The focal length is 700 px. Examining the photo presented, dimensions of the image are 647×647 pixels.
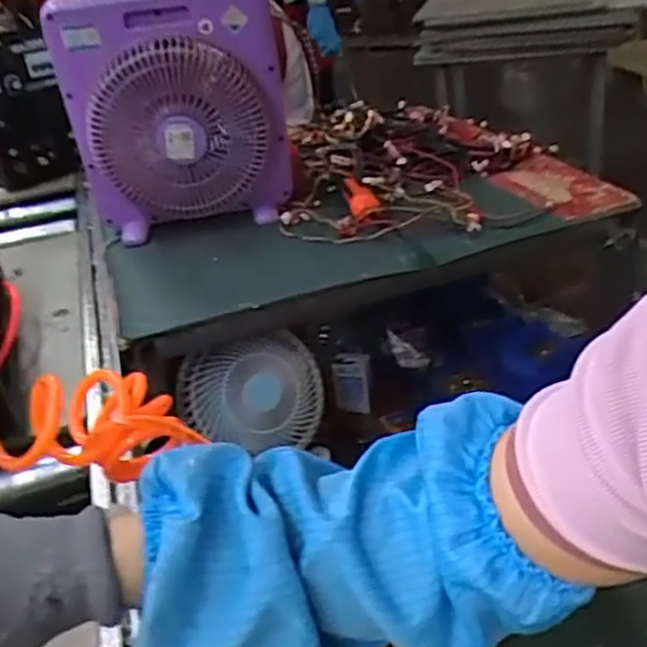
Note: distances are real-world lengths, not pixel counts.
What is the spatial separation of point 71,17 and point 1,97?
1.555 feet

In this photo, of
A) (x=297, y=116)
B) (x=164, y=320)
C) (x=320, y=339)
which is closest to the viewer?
(x=164, y=320)

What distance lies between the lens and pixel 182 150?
98.4 cm

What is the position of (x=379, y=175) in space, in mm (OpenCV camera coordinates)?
(89, -236, 1109)

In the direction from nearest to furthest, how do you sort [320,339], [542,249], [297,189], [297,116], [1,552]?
[1,552]
[542,249]
[297,189]
[320,339]
[297,116]

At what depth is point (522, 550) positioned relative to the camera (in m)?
0.32

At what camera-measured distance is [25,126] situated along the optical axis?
1365mm

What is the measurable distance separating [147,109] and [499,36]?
1411mm

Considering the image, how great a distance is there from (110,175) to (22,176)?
0.55 m

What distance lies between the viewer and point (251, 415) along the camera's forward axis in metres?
0.94

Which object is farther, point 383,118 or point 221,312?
point 383,118

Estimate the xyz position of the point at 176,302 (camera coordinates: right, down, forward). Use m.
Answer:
(-0.185, -0.027, 0.890)

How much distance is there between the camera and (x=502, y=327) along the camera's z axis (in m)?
1.26

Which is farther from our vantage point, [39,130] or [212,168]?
[39,130]

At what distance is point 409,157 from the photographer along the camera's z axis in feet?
3.80

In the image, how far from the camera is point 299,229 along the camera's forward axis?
3.367 ft

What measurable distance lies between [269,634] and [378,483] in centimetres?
8.9

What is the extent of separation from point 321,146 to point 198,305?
1.551ft

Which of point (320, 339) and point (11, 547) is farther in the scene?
point (320, 339)

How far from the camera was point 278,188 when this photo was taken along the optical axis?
43.27 inches

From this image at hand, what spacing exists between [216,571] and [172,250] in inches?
28.78

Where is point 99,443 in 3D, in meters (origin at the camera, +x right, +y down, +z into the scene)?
(-0.144, 0.077, 0.457)

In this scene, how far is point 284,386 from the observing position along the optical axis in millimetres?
977
